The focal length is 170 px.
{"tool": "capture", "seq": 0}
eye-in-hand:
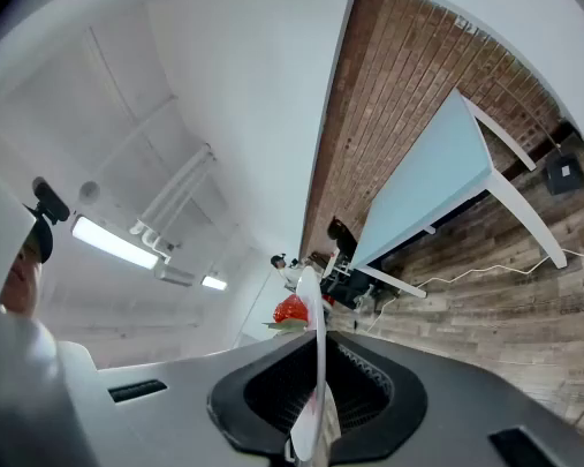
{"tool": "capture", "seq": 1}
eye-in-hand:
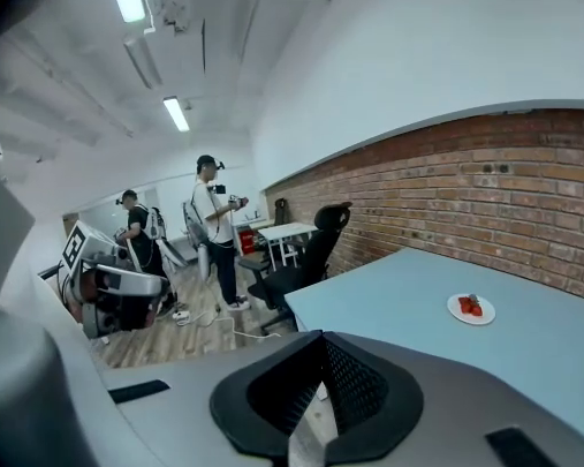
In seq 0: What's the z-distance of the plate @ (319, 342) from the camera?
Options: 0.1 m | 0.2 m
0.1 m
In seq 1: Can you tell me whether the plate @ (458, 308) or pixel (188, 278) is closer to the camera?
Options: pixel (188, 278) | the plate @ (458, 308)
the plate @ (458, 308)
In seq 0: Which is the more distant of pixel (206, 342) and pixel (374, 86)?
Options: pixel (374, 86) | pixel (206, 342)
pixel (206, 342)
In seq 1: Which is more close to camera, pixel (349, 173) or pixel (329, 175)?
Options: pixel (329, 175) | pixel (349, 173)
pixel (349, 173)
